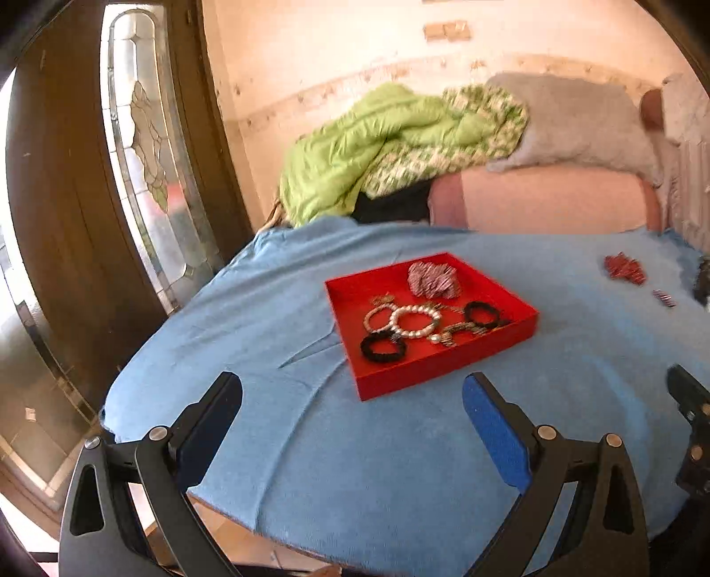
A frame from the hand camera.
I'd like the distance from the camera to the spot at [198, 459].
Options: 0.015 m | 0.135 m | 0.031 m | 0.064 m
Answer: 0.064 m
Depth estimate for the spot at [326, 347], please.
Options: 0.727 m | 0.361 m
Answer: 0.361 m
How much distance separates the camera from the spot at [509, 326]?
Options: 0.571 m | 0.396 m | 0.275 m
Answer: 0.275 m
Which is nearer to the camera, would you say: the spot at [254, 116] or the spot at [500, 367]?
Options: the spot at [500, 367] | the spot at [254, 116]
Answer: the spot at [500, 367]
